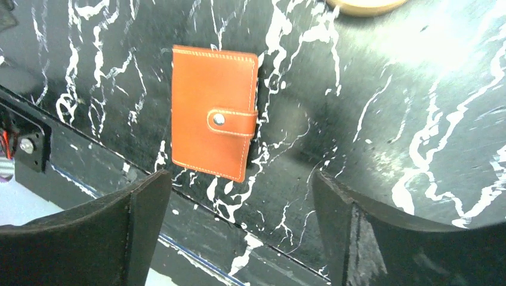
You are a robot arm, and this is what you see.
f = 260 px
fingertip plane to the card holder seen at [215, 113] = 2.8 inches
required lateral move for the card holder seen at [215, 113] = Left
